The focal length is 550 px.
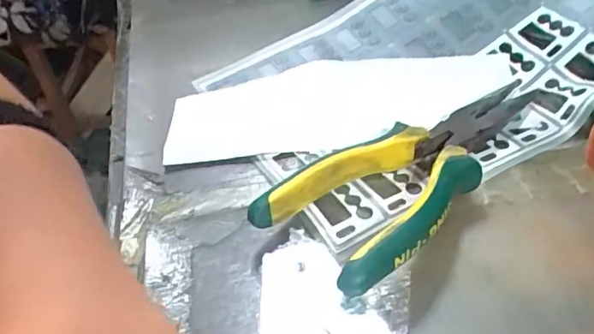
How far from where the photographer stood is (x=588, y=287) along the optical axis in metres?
0.245

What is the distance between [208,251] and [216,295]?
26 mm

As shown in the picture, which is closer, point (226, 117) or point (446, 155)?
point (446, 155)

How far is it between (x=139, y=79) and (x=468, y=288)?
0.889ft

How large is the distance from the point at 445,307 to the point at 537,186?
0.093 m

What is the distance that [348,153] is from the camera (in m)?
0.280

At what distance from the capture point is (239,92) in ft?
1.202

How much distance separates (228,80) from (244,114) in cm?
4.2

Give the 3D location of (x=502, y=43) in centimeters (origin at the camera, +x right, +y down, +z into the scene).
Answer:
(13.7, -8.2, 36.4)

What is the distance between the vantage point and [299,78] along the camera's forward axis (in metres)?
0.362

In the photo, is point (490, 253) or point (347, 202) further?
point (347, 202)

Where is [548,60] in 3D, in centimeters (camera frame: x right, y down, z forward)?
(16.0, -6.8, 34.7)

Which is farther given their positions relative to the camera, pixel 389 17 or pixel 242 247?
pixel 389 17

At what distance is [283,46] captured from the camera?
1.261 feet

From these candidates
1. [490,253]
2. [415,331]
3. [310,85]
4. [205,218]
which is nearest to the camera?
[415,331]

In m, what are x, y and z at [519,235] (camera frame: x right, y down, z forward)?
(0.108, 0.033, 0.265)

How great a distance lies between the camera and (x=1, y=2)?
1.325 metres

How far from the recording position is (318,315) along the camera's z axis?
22.0 centimetres

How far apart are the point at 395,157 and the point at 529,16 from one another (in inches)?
6.20

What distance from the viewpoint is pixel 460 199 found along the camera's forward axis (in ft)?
0.925

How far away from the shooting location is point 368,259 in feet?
0.739

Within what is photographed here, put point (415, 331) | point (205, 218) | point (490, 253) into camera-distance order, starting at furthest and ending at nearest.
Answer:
point (205, 218) > point (490, 253) > point (415, 331)
